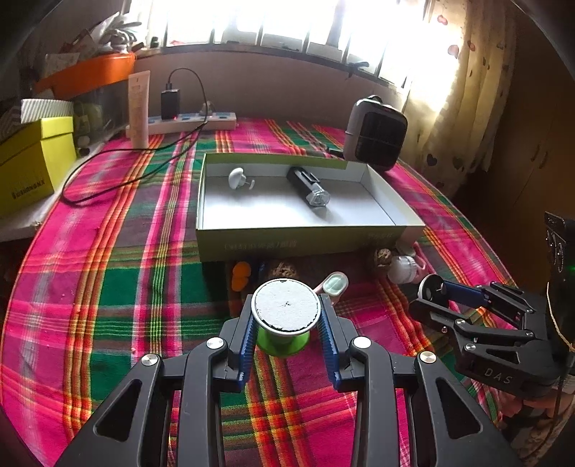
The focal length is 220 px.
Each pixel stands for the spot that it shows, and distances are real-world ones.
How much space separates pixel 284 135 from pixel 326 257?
0.36 m

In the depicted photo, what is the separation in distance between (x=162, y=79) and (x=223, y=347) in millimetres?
686

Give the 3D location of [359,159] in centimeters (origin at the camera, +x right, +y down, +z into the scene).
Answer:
(13.4, -15.7, 37.5)

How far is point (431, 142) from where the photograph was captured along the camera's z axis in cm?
66.3

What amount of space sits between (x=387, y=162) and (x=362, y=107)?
12.2 cm

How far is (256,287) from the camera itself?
166 mm

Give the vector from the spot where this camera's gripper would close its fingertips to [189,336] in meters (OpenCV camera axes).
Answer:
(-0.066, 0.029, 0.001)

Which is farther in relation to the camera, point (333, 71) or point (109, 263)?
point (333, 71)

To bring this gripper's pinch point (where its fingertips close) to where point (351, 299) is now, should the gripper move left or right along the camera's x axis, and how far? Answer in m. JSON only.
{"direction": "right", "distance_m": 0.055}

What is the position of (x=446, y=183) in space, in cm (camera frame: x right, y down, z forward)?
(69.7, -26.4, 76.1)

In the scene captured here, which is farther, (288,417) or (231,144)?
(231,144)

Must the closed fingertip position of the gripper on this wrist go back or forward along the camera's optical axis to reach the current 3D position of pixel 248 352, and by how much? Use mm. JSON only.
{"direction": "back", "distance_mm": 51}

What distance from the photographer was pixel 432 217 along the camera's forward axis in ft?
1.06

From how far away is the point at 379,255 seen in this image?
188 millimetres

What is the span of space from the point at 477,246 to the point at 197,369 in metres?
0.45

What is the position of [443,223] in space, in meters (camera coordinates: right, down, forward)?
(0.274, -0.035, 0.318)

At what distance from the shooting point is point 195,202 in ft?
0.75

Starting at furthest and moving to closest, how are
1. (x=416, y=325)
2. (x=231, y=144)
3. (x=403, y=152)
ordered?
(x=403, y=152), (x=231, y=144), (x=416, y=325)

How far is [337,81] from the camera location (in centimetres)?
55.5

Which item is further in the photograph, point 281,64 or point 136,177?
point 281,64

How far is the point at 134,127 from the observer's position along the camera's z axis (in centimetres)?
27.5

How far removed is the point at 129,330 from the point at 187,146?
32.5 cm

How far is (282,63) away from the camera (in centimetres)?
48.6

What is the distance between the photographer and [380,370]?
61 millimetres

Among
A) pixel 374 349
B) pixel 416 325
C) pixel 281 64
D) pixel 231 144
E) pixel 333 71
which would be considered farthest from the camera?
pixel 333 71

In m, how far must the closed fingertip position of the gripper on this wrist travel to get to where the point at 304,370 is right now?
0.05

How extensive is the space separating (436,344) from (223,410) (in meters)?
0.18
